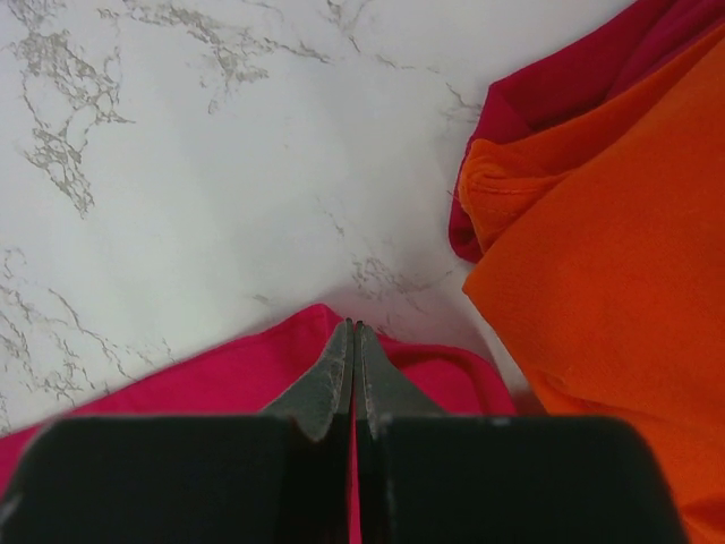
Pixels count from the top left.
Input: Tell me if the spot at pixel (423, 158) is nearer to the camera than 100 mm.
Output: no
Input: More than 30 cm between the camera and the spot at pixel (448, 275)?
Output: no
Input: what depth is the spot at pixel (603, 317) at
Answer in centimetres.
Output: Roughly 11.9 cm.
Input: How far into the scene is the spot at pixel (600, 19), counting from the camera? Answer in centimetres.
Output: Close to 16.4 cm.
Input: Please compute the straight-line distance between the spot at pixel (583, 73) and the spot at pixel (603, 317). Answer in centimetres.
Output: 9.6 cm
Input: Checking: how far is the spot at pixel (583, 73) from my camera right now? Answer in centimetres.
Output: 16.0 cm from the camera.
